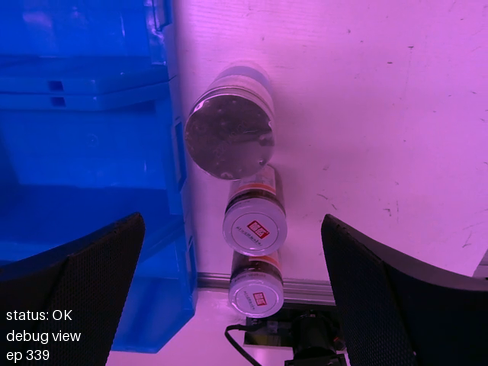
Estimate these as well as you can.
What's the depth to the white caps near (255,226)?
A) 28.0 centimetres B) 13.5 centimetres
A)

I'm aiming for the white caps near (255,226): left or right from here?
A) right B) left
A)

